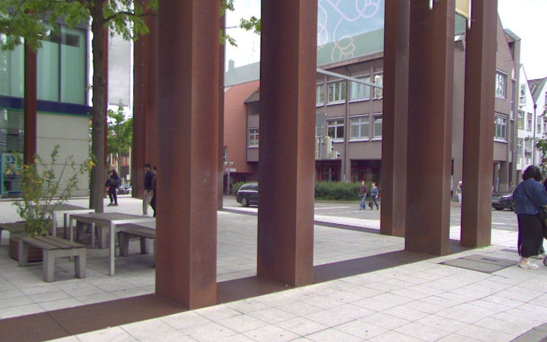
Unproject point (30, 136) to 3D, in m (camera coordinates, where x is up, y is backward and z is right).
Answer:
(1.44, -18.41, -10.57)

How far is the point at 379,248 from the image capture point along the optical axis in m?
8.80

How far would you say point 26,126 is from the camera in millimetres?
18409

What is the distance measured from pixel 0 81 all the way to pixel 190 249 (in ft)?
55.7

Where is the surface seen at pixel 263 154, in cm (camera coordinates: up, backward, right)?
(21, -611, -15)

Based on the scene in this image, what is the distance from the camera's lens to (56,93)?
21.2 m

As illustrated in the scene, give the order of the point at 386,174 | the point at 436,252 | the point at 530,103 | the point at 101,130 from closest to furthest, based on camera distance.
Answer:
the point at 436,252 → the point at 101,130 → the point at 386,174 → the point at 530,103

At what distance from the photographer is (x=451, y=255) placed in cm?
821

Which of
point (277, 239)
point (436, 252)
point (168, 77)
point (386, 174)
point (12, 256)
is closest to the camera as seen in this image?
point (168, 77)

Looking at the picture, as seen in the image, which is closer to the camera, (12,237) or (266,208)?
(266,208)

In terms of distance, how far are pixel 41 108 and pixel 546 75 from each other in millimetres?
66111

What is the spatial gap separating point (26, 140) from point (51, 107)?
2.73m

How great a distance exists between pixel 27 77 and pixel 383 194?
52.0 feet

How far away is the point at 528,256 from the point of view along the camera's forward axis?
7559 millimetres

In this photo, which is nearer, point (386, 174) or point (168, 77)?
point (168, 77)

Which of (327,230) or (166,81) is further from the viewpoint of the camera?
(327,230)

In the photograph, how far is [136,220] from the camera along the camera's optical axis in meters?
6.30

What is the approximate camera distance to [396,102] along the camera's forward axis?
11.0 meters

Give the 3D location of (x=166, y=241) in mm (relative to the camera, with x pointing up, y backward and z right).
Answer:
(-782, -4898, -1222)

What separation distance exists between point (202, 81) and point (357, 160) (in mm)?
40189

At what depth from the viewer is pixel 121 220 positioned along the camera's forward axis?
610 cm

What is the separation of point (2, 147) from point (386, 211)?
22006 millimetres

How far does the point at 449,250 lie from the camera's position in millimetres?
8598
